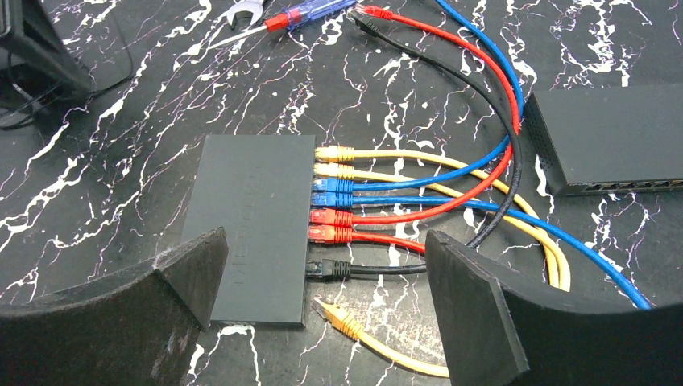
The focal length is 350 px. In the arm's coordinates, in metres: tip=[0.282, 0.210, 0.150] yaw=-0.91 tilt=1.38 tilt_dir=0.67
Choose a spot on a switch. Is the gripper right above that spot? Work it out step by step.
Switch: pixel (250, 217)
Spot straight below the gripper: (340, 304)
Error right in the image ≈ -0.069 m
Error up in the image ≈ 0.063 m
Image right, in the arm's axes = (cos(yaw), sin(yaw)) = (cos(-0.91), sin(-0.91)) = (0.614, -0.790)
Image up, in the arm's axes = (-sin(yaw), cos(yaw)) = (0.790, 0.614)
Move = error right · image right + error up · image up = -0.069 · (0.614, -0.790) + 0.063 · (0.790, 0.614) = (0.007, 0.093) m
Target = tip + move = (0.282, 0.210) + (0.007, 0.093) = (0.289, 0.303) m
Distance to move = √(0.007² + 0.093²) = 0.093 m
Lined up (within 0.02 m)? 0.093 ≥ 0.02, so no
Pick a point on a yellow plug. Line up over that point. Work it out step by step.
Yellow plug: pixel (332, 310)
Spot straight below the gripper: (340, 304)
Error right in the image ≈ -0.005 m
Error up in the image ≈ -0.006 m
Image right, in the arm's axes = (cos(yaw), sin(yaw)) = (cos(-0.91), sin(-0.91)) = (0.614, -0.790)
Image up, in the arm's axes = (-sin(yaw), cos(yaw)) = (0.790, 0.614)
Move = error right · image right + error up · image up = -0.005 · (0.614, -0.790) + (-0.006) · (0.790, 0.614) = (-0.008, 0.000) m
Target = tip + move = (0.282, 0.210) + (-0.008, 0.000) = (0.274, 0.210) m
Distance to move = √((-0.008)² + 0.000²) = 0.008 m
Already lined up (within 0.02 m)? 0.008 < 0.02, so yes
